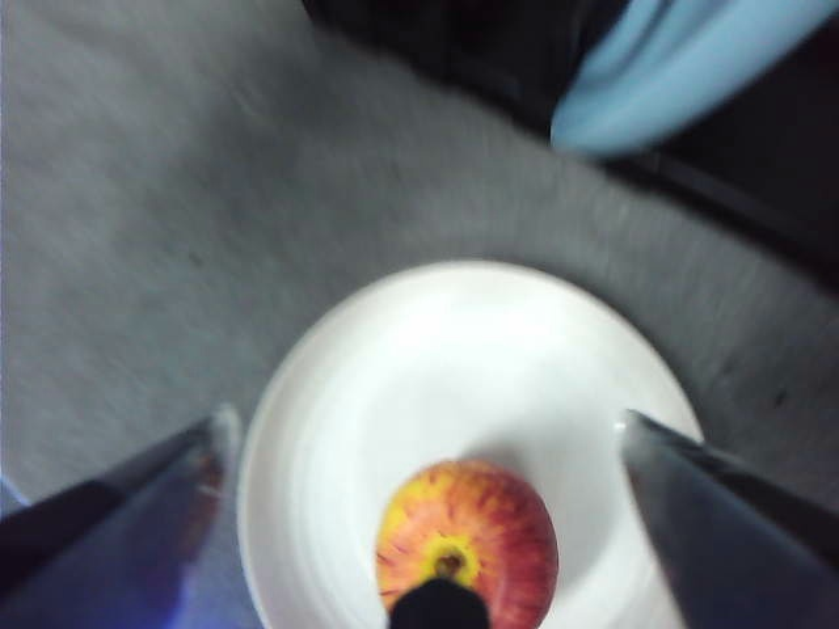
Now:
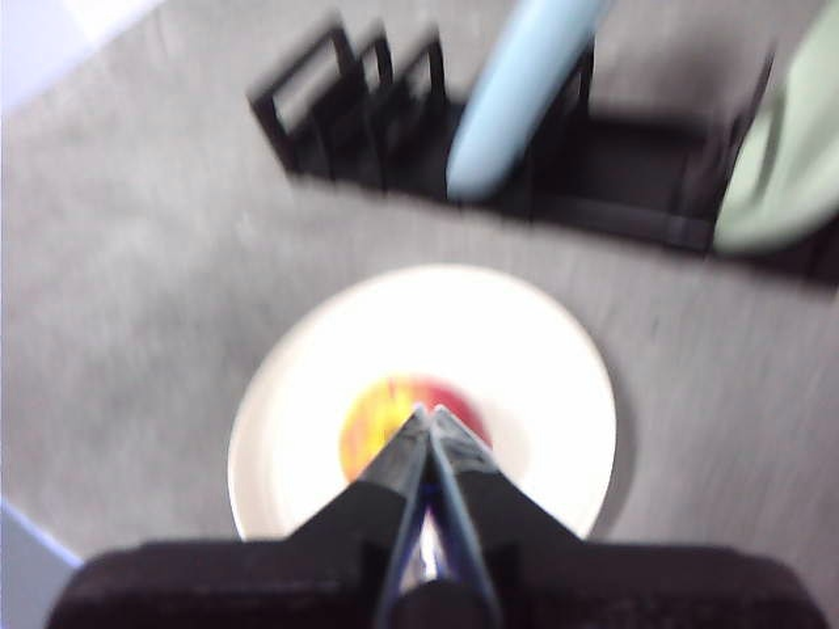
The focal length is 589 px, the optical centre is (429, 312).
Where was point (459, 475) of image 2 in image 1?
on the gripper
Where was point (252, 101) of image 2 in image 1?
out of view
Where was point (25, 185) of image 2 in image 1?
out of view
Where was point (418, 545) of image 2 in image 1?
moved
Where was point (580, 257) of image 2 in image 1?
[703, 254]
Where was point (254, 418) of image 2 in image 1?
[266, 426]
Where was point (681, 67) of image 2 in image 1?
out of view
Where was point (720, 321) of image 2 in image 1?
out of view
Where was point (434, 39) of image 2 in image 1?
out of view
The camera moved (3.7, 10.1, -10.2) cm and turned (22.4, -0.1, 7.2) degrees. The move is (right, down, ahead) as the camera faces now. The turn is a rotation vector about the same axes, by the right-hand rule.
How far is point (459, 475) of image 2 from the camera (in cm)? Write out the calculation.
In image 1: it moves with the camera, so can't triangulate
Estimated depth ≈ 9.8 cm
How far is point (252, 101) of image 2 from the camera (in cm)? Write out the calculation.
In image 1: out of view, so can't triangulate
Estimated depth ≈ 44.2 cm
